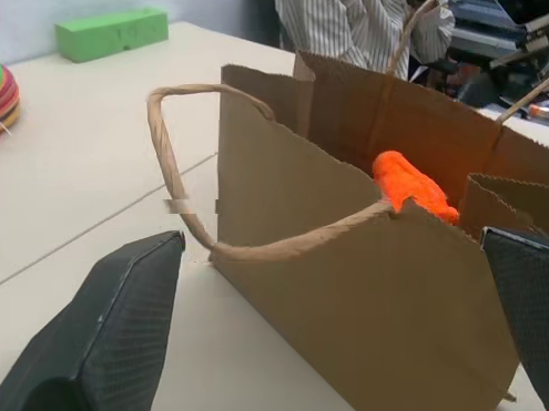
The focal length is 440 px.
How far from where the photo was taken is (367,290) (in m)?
0.201

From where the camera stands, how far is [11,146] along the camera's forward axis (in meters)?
0.467

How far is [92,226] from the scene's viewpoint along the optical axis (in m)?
0.375

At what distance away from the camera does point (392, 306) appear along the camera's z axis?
19.3 cm

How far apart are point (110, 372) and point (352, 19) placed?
1.150m

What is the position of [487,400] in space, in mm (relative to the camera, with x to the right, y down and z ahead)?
(85, 78, 172)

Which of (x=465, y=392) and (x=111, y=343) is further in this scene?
(x=465, y=392)

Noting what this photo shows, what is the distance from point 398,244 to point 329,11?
98.7cm

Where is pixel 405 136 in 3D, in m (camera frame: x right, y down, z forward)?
(0.092, -0.048, 0.308)

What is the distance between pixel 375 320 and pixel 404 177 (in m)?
0.093

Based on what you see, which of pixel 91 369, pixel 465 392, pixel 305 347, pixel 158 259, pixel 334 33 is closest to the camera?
pixel 91 369

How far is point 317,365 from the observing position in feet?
0.882

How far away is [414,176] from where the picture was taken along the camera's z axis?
26.4cm

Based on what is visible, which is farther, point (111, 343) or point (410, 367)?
point (410, 367)

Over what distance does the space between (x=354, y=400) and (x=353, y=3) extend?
102.5 cm

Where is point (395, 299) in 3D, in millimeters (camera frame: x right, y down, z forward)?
(52, 41, 189)

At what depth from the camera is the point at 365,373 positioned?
0.757ft

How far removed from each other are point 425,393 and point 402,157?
0.151 metres

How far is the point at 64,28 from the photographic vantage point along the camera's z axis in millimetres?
695

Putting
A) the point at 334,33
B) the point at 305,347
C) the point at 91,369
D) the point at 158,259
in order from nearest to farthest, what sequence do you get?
the point at 91,369 → the point at 158,259 → the point at 305,347 → the point at 334,33

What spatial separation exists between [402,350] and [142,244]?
0.154m

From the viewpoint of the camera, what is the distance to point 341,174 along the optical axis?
189 millimetres

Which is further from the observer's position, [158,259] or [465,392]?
[465,392]
